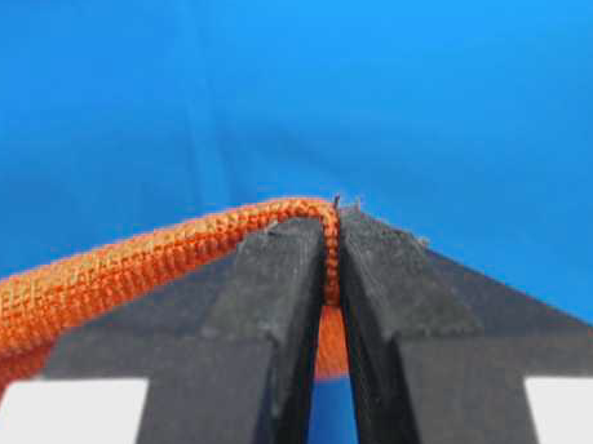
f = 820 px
Prompt: Given the spot at pixel (x=96, y=39) and the spot at pixel (x=16, y=267), return the one farther from the camera.
Response: spot at pixel (x=96, y=39)

Prompt: Given the spot at pixel (x=244, y=316) and the spot at pixel (x=531, y=50), return the one farther from the camera.
Response: spot at pixel (x=531, y=50)

Prompt: Given the spot at pixel (x=115, y=105) and the spot at pixel (x=189, y=355), return the one farther from the camera.
Response: spot at pixel (x=115, y=105)

Prompt: The spot at pixel (x=105, y=136) is how far from the camera (cm)? Leave out the unit.
Response: 33.6

Prompt: How distant is the spot at pixel (x=189, y=355) from the spot at pixel (x=96, y=39) (cm)? Leave out the unit.
Response: 31.4

